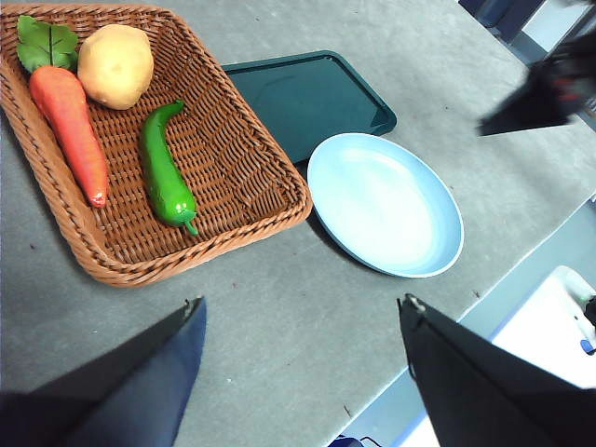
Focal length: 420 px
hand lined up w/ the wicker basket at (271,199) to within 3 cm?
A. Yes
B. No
B. No

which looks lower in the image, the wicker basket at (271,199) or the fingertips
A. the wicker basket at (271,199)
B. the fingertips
B. the fingertips

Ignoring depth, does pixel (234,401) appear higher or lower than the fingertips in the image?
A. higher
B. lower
B. lower

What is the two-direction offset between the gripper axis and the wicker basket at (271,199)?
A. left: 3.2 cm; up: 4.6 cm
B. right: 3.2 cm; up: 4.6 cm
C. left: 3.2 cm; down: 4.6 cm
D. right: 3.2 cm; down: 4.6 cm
C. left: 3.2 cm; down: 4.6 cm

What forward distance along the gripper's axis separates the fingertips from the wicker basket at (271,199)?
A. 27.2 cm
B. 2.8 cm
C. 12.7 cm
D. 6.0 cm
A. 27.2 cm

